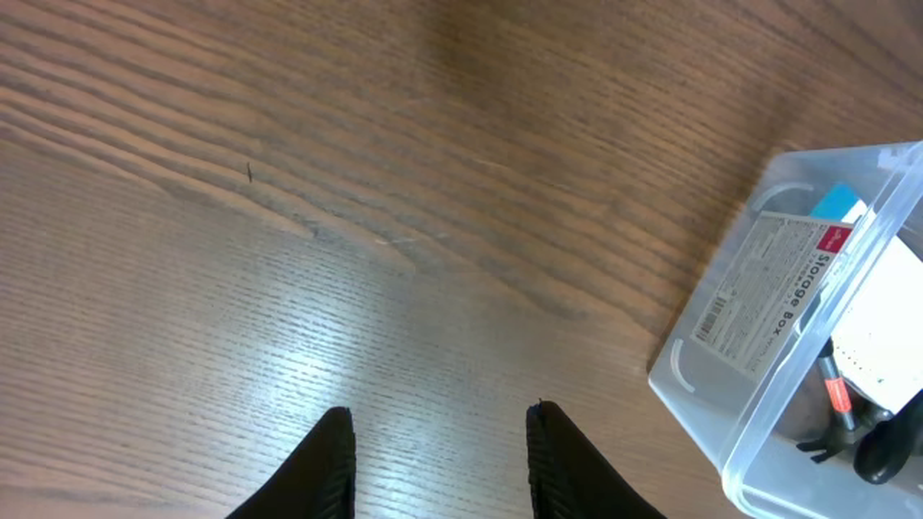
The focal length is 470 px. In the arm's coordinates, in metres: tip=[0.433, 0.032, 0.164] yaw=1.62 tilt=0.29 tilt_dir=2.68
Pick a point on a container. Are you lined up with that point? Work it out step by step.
Container: pixel (747, 405)
Spot straight below the gripper: (417, 259)
Error right in the image ≈ 0.142 m
Error up in the image ≈ -0.051 m
Image right, in the arm's axes = (cos(yaw), sin(yaw)) = (cos(1.62), sin(1.62)) = (-0.049, 0.999)
Image up, in the arm's axes = (-sin(yaw), cos(yaw)) = (-0.999, -0.049)
Move = error right × image right + error up × image up = 0.142 × (-0.049, 0.999) + (-0.051) × (-0.999, -0.049) = (0.044, 0.144) m
Goal = tip + move = (0.433, 0.032) + (0.044, 0.144) = (0.477, 0.176) m
Length of the move = √(0.044² + 0.144²) = 0.151 m
Lined up (within 0.02 m)? 0.151 ≥ 0.02, so no
